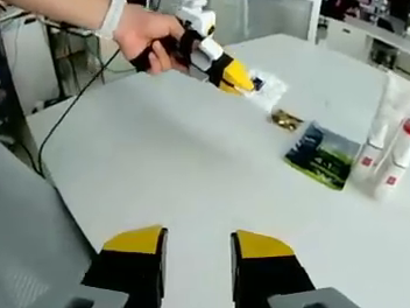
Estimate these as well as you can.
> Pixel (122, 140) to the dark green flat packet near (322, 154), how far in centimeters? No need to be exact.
35cm
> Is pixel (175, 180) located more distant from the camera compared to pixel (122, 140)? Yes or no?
no
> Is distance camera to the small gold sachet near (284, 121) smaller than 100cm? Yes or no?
yes
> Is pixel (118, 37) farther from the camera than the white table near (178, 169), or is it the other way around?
the white table near (178, 169)
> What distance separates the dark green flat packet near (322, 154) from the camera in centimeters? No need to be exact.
41cm
